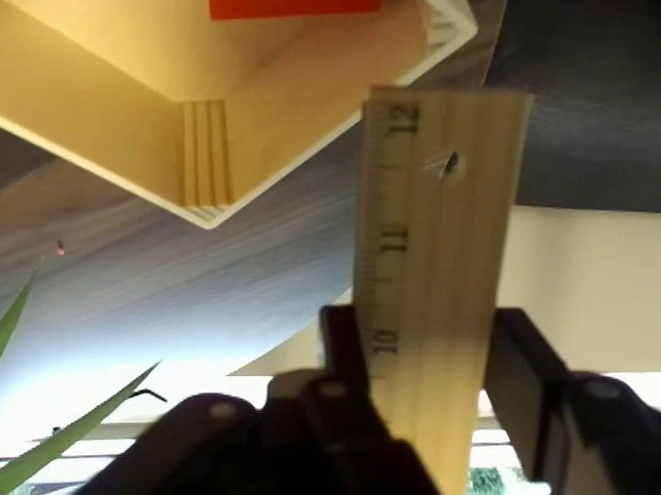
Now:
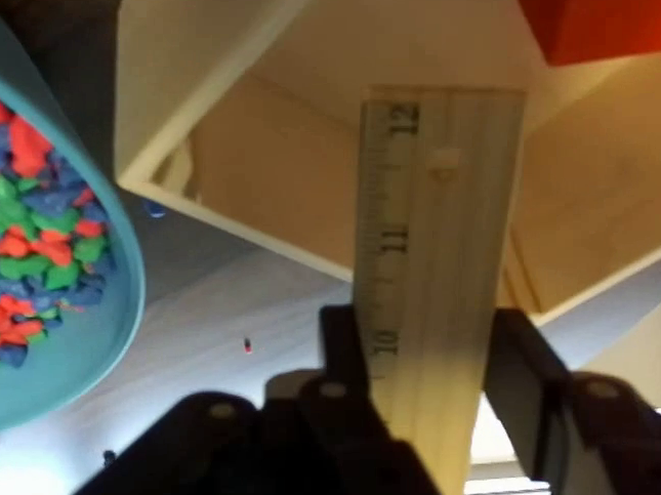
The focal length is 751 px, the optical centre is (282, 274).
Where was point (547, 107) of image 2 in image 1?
[256, 57]
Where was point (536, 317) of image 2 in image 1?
[229, 207]
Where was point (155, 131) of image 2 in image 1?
out of view
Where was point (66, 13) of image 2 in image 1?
out of view
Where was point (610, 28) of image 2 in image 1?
out of view
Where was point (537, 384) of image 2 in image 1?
on the gripper
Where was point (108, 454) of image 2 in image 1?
out of view
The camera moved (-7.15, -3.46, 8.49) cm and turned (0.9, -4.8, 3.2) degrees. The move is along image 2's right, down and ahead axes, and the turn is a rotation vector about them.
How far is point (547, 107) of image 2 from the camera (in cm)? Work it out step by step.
Match in image 1: (256, 57)
Lens distortion: small
Corrected for the turn = (256, 57) rotated by (-0.9, 4.8, -3.2) degrees = (307, 70)
Disparity in x = 307 - 547 = -240 px
Pixels from centre = 307 - 282 = 25 px
Depth = (focal length · move right - pixels from centre · move ahead) / disparity = (751 · (-7.15) - 25 · 8.49) / (-240) = (-5369.65 - 212.25) / (-240) = -5581.9 / (-240) = 23.3 cm
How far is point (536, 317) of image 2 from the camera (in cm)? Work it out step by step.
Match in image 1: (229, 207)
Lens distortion: small
Corrected for the turn = (229, 207) rotated by (-0.9, 4.8, -3.2) degrees = (289, 220)
Disparity in x = 289 - 536 = -247 px
Pixels from centre = 289 - 282 = 7 px
Depth = (focal length · move right - pixels from centre · move ahead) / disparity = (751 · (-7.15) - 7 · 8.49) / (-247) = (-5369.65 - 59.43) / (-247) = -5429.08 / (-247) = 22.0 cm
